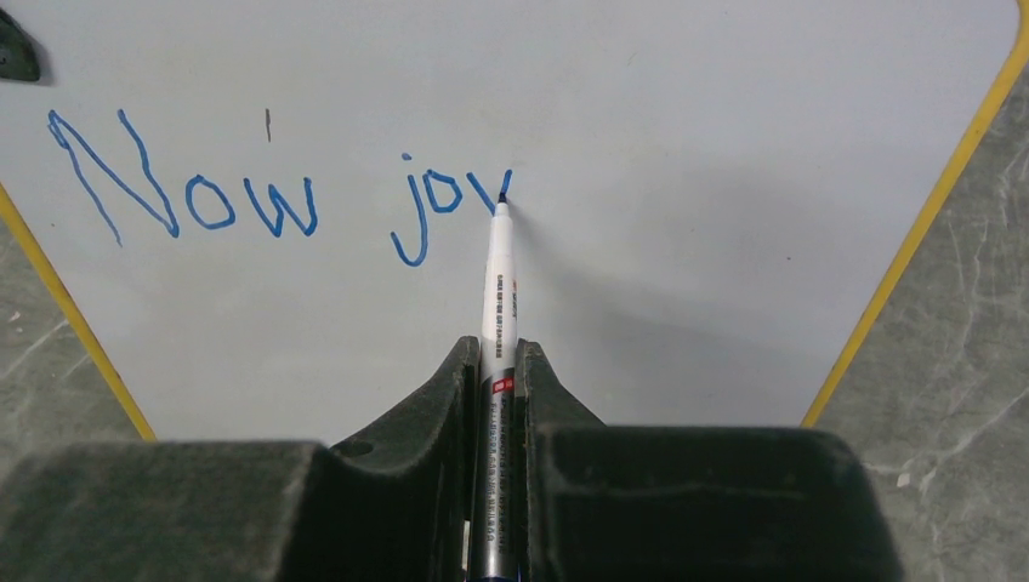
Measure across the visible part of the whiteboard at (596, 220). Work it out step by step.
Actual size ≈ 33.6 cm
Opposite edges: (24, 220), (911, 220)
Size in the image = 911 − 24 = 887 px
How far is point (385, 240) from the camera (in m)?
0.20
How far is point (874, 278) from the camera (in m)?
0.22
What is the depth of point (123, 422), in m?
0.33
